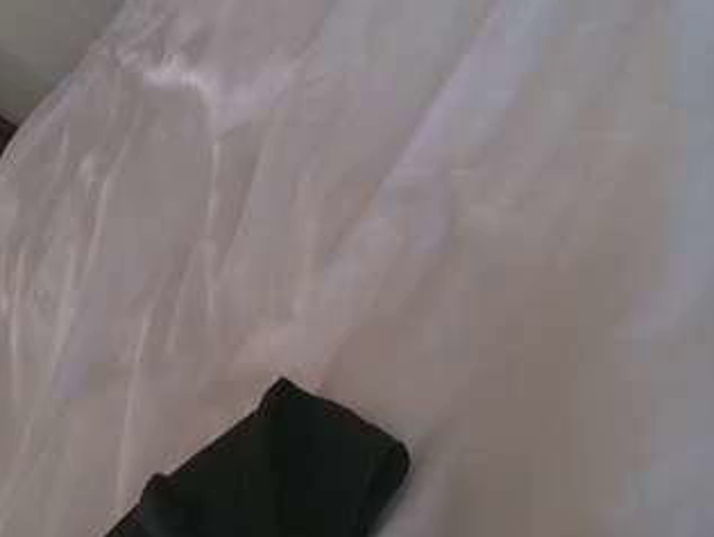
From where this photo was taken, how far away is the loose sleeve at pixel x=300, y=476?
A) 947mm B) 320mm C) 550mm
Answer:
B
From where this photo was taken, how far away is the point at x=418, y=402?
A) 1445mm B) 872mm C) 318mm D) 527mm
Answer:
C
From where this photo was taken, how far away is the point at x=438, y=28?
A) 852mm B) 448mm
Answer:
B
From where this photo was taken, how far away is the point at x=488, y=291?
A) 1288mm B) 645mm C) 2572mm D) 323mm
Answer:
D
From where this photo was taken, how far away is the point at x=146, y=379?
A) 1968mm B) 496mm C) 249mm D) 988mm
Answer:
B
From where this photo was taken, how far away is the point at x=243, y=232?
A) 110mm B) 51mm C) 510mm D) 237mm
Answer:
C
